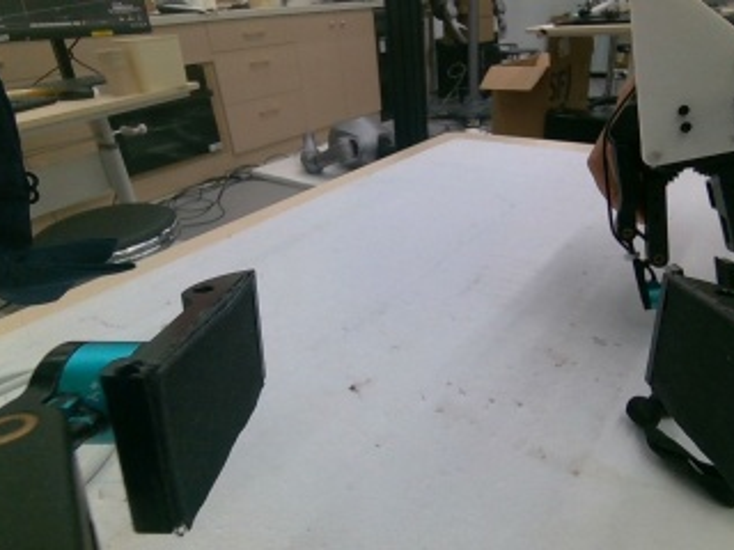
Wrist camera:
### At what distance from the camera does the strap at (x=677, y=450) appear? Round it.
0.20 m

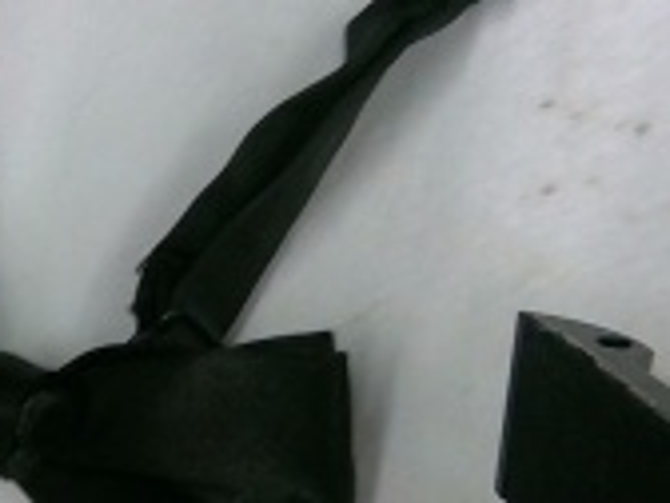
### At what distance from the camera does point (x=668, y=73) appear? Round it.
0.13 m

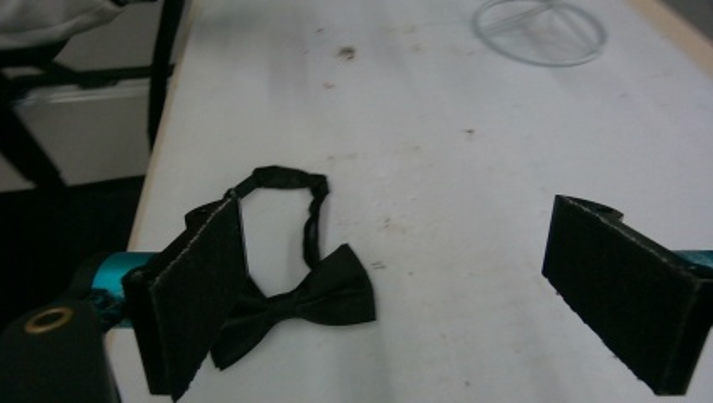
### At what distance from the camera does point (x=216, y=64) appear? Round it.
0.37 m

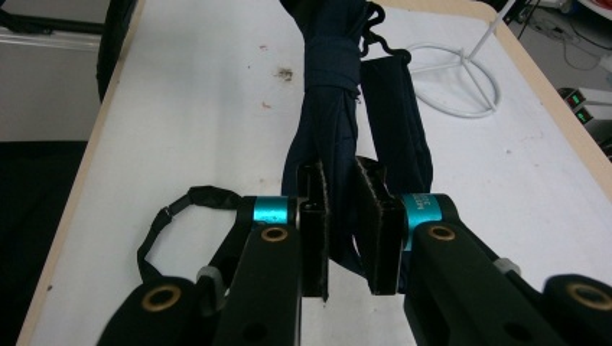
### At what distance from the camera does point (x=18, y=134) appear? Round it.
0.93 m

